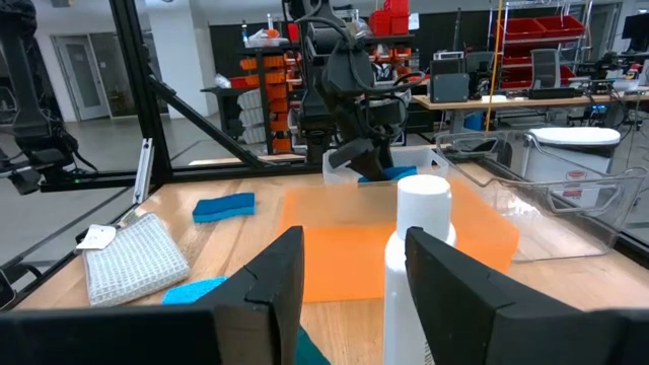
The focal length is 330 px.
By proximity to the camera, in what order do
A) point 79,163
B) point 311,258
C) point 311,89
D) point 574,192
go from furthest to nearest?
point 79,163
point 311,89
point 574,192
point 311,258

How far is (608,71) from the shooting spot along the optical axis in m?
3.022

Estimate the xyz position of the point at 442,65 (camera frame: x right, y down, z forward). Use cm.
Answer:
(82.7, -85.8, 239.3)

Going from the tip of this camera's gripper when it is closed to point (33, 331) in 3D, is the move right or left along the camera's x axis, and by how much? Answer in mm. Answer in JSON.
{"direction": "left", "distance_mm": 42}

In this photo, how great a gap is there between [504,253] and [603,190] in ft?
0.576

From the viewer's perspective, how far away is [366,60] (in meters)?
0.439

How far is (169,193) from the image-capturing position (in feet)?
2.240

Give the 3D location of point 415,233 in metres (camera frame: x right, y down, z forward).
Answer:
(0.026, 0.015, 0.100)

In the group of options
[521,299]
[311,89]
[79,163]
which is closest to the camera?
[521,299]

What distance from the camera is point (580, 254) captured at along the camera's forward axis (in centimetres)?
39.8

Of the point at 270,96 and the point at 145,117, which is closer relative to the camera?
the point at 145,117

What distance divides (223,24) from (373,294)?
14.595ft

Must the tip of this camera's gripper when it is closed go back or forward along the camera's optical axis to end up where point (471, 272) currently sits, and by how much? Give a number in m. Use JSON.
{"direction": "back", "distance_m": 0.035}

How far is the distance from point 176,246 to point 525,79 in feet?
12.532

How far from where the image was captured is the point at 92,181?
2.449 ft

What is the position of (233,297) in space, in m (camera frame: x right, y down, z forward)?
(-0.018, 0.021, 0.061)

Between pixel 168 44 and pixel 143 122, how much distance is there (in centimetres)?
437.5

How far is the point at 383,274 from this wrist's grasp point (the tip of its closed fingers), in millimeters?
237

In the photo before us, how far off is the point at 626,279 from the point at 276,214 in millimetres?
460

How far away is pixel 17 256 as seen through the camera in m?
2.058

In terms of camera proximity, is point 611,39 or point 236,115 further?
point 611,39

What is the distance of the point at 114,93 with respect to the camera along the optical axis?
14.476 feet

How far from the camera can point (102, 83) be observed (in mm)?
4359

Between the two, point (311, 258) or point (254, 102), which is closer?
point (311, 258)

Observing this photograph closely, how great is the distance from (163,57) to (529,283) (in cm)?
503.4

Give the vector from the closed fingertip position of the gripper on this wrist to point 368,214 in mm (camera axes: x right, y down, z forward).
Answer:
(48, 27, 383)

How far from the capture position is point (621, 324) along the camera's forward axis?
3.7 centimetres
